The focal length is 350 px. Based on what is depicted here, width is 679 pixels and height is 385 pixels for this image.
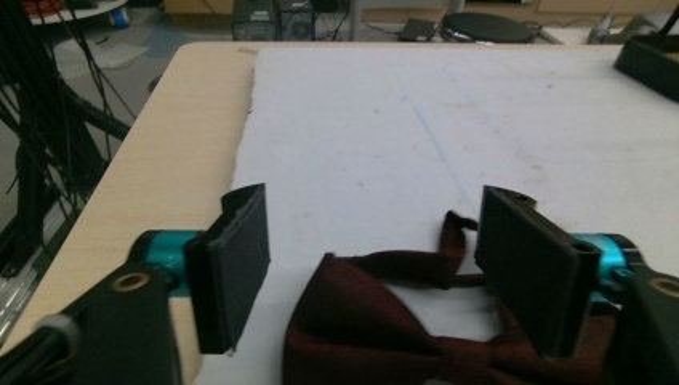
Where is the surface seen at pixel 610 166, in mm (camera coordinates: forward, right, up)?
(234, 186, 17)

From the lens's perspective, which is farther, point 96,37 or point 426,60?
point 96,37

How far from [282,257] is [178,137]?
0.497 ft

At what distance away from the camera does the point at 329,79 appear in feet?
1.02

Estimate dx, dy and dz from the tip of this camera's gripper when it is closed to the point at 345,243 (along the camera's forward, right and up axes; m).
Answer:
(0.061, -0.007, -0.019)

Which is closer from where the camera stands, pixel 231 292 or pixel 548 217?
pixel 231 292

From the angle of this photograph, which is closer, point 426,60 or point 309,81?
point 309,81

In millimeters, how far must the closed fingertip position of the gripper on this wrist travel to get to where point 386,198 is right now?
89

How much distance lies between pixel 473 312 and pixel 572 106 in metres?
0.24

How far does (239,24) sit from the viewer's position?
1259mm

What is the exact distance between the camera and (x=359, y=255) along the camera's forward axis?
0.17 metres

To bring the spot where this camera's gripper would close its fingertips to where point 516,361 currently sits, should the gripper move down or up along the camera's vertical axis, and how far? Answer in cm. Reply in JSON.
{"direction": "down", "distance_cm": 4.5}

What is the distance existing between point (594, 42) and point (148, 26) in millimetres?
2796

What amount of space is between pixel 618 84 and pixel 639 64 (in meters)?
0.03

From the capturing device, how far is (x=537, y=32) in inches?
96.89

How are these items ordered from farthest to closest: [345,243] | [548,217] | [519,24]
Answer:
[519,24] → [548,217] → [345,243]

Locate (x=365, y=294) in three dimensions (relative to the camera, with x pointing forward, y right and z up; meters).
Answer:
(0.132, 0.011, -0.039)

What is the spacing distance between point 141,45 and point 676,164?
228.9cm

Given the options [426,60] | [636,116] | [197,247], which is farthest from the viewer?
[426,60]

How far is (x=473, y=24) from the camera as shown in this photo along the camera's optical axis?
1.15m

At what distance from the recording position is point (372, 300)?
0.13m

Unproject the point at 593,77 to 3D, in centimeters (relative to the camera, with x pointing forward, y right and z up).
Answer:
(34.3, 25.5, 11.3)

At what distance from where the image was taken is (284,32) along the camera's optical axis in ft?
4.91

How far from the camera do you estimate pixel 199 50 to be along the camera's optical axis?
387mm

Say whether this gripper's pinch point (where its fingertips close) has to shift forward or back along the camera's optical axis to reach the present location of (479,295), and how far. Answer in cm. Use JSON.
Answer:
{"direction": "forward", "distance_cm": 4.3}

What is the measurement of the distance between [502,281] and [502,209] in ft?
0.06

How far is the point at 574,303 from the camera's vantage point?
6.9cm
